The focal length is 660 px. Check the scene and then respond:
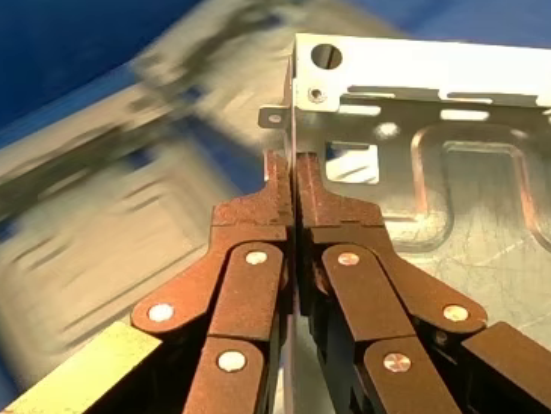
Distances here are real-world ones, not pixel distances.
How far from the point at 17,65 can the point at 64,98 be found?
0.032 metres

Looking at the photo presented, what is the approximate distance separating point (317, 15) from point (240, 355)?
287 mm

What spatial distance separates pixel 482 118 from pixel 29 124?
0.245m

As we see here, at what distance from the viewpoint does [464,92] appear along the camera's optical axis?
17.2 cm

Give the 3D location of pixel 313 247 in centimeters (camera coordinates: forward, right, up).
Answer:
(12.4, 0.7, -0.7)

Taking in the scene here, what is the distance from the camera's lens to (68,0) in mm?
320

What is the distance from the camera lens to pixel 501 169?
18.1 centimetres

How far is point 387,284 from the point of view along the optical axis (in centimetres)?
10.8

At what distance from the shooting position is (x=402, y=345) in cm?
9.3

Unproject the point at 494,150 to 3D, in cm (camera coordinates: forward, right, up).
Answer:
(18.3, 6.0, 1.6)

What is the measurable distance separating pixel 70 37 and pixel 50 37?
0.010 m

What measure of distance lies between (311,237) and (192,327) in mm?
34

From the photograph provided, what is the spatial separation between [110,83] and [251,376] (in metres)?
0.293

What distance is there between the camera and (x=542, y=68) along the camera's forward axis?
17.4cm

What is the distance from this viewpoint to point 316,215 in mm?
133

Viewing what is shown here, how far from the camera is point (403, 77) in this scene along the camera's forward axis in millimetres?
171

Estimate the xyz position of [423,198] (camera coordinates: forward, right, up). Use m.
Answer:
(0.177, 0.039, 0.002)

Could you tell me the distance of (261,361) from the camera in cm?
8.9
